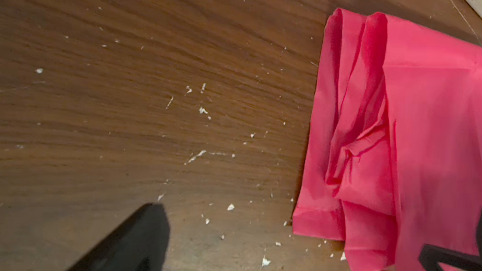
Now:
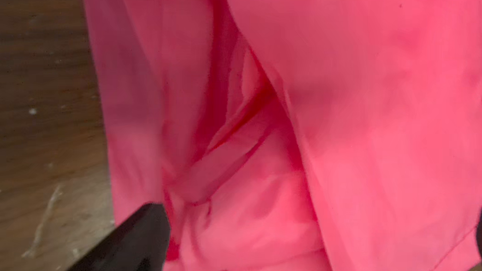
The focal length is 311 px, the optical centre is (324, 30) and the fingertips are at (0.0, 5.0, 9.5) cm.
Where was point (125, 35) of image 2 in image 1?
[333, 87]
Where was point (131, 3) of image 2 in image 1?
[341, 72]
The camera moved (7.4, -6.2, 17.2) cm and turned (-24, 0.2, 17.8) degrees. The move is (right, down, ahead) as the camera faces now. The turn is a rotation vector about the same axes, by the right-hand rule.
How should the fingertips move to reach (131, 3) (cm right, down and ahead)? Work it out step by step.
Same point in image 1: (341, 72)
Lens distortion: small
Corrected for the turn = (341, 72) rotated by (24, -0.2, -17.8) degrees = (332, -66)
Shift in x = 332 - 131 = 201 px
Pixels from centre = 332 - 324 = 8 px
Depth = (focal length · move right - pixels from centre · move ahead) / shift = (311 · 7.4 - 8 · 17.2) / 201 = (2301.4 - 137.6) / 201 = 2163.8 / 201 = 10.8 cm
Right of the camera = (x - centre x) · depth / focal length = (131 - 324) · 10.8 / 311 = -6.7 cm
Down from the camera = (y - centre y) · depth / focal length = (3 - 30) · 10.8 / 311 = -0.9 cm
Offset = (right, down, depth) - fingertips = (-6.7, -0.9, 10.8) - (0.0, 5.0, 9.5) = (-6.7, -5.9, 1.3) cm
Would closing now pinch that exact spot? no
